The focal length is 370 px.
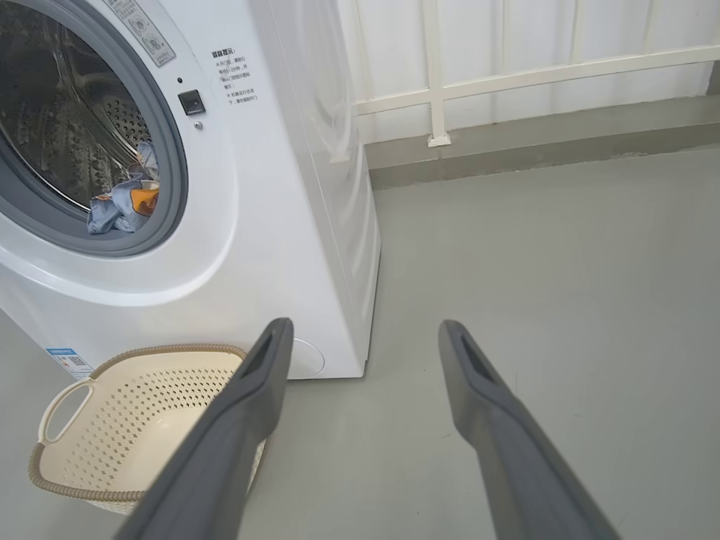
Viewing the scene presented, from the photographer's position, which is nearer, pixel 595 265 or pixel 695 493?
pixel 695 493

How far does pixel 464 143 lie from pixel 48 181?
3.239 feet

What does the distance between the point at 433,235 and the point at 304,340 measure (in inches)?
18.12

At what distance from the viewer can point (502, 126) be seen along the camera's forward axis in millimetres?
1138

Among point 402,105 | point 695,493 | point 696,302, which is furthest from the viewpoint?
point 402,105

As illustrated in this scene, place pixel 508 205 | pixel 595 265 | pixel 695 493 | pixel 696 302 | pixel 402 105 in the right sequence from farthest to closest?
pixel 402 105, pixel 508 205, pixel 595 265, pixel 696 302, pixel 695 493

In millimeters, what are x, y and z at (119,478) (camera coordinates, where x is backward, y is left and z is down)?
(-531, 362, 314)

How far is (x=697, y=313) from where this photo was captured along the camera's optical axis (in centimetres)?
53.3

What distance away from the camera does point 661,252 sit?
651 mm

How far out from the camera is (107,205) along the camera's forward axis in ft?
1.651

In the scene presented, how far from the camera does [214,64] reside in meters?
0.313

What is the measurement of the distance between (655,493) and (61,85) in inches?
39.30

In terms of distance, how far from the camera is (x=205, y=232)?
1.457 feet

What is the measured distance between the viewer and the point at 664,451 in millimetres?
402

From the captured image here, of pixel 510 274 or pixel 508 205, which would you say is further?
pixel 508 205

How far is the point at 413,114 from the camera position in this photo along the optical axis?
111.4 centimetres

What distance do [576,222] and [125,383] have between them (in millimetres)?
905

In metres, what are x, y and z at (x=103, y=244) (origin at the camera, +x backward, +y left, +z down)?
(-0.475, 0.343, -0.035)

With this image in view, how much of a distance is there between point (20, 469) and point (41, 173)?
1.611ft

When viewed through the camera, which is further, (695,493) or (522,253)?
(522,253)

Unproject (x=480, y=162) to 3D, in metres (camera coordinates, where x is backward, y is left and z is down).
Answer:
(-1.020, -0.338, -0.301)

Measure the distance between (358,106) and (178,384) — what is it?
868 mm

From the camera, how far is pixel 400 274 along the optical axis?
0.765 meters
